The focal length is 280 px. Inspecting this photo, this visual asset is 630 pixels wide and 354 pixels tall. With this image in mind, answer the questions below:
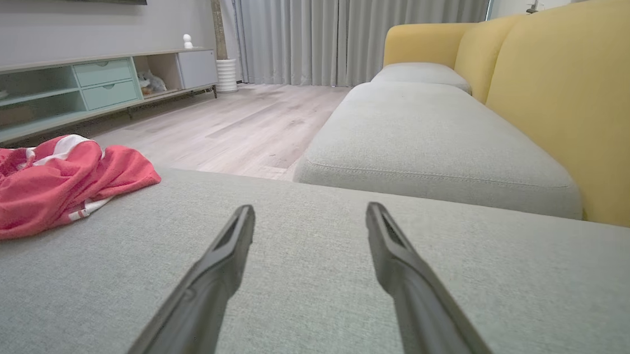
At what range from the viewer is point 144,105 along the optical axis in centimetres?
271.5

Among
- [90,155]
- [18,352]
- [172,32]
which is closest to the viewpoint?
[18,352]

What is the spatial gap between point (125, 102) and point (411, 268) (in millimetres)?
2525

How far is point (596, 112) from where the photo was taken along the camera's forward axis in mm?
547

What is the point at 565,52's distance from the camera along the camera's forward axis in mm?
709

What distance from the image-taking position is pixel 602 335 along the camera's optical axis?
0.601 ft

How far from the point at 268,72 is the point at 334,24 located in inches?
42.17

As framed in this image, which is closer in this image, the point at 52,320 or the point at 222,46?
the point at 52,320

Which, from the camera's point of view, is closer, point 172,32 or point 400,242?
point 400,242

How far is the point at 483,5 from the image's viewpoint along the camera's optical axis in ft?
9.604

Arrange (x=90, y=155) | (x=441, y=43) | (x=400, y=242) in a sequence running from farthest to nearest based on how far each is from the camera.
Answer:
(x=441, y=43) → (x=90, y=155) → (x=400, y=242)

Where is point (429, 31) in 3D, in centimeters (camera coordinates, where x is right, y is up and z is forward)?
(98.9, 125.2, 244.1)

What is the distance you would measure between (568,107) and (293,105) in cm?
222.5

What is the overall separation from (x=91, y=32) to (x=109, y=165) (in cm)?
246.8

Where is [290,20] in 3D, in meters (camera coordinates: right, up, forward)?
(-0.315, 1.969, 3.541)

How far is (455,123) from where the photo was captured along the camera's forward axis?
0.724m

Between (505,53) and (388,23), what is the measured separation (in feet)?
7.871

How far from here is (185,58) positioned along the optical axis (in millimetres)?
2544

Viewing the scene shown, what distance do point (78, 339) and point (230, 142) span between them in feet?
5.368

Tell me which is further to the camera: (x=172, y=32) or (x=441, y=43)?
(x=172, y=32)

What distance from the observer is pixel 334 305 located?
205 mm

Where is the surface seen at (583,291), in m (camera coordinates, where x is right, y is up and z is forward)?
(0.224, -0.095, 0.222)

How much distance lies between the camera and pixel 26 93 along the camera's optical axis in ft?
5.315
